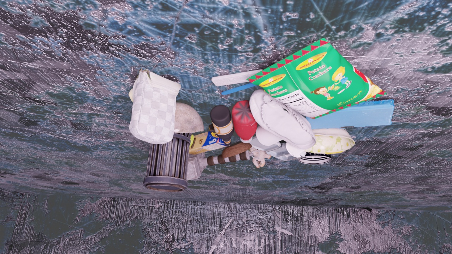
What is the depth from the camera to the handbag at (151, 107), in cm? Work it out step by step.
Opposite edges: (152, 72), (152, 143)
Real size parallel to the image plane: about 17.7 cm
Apparent size = 143 - 72 = 71 px
Focal length: about 320 px
Distance from the camera = focal length * real size / apparent size = 320 * 17.7 / 71 = 79.8 cm
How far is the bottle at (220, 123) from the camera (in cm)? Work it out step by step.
Opposite edges: (218, 105), (227, 145)
Real size parallel to the image plane: about 12.9 cm
Apparent size = sqrt((227 - 218)^2 + (145 - 105)^2) = 41 px
Distance from the camera = focal length * real size / apparent size = 320 * 12.9 / 41 = 100.7 cm
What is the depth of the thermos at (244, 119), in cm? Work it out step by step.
Opposite edges: (236, 102), (250, 140)
Real size parallel to the image plane: about 12.5 cm
Apparent size = sqrt((250 - 236)^2 + (140 - 102)^2) = 40 px
Distance from the camera = focal length * real size / apparent size = 320 * 12.5 / 40 = 100.0 cm
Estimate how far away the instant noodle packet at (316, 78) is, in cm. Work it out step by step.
Opposite edges: (249, 78), (384, 93)
Real size parallel to the image plane: about 30.4 cm
Apparent size = sqrt((384 - 249)^2 + (93 - 78)^2) = 136 px
Distance from the camera = focal length * real size / apparent size = 320 * 30.4 / 136 = 71.5 cm
